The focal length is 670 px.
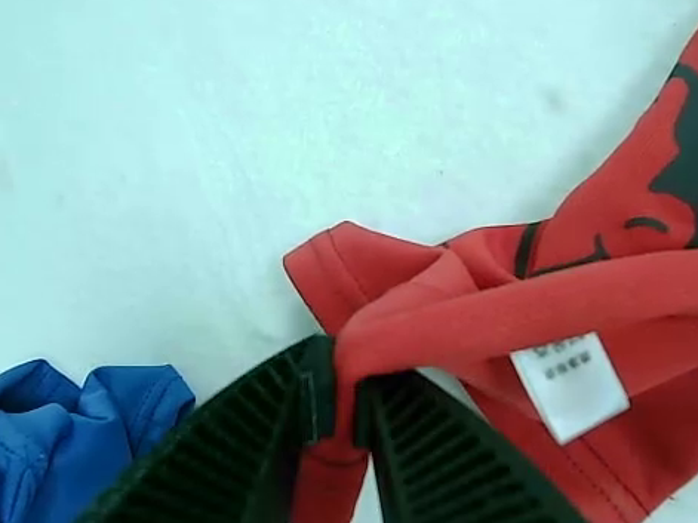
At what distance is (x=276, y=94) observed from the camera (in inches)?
10.30

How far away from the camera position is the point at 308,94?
25.5cm

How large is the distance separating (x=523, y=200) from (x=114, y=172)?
0.574 feet

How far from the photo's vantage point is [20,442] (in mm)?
222

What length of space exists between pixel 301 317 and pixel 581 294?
0.408 ft

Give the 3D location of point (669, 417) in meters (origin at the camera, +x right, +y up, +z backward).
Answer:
(0.081, -0.039, -0.166)

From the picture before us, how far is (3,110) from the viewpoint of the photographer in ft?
1.07

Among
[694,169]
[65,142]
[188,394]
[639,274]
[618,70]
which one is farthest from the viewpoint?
[65,142]

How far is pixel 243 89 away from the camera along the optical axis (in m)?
0.27

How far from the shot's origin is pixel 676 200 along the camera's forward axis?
0.17 m

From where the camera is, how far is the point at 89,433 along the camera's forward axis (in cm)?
23.6

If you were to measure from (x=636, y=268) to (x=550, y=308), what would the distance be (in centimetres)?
2.2

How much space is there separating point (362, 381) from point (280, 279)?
0.12m

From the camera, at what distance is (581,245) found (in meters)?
0.18

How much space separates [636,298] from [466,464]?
64 millimetres

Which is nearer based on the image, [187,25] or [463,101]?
[463,101]

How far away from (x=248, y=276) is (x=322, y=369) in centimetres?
13.3

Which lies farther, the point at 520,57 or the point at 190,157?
the point at 190,157

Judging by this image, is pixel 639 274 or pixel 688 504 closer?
pixel 639 274

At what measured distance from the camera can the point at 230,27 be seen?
27.6 cm

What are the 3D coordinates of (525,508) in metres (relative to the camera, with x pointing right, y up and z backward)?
(0.023, -0.032, -0.087)

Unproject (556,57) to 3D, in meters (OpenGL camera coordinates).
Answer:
(0.068, 0.067, -0.217)

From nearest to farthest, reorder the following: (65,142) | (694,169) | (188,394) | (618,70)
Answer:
1. (694,169)
2. (618,70)
3. (188,394)
4. (65,142)
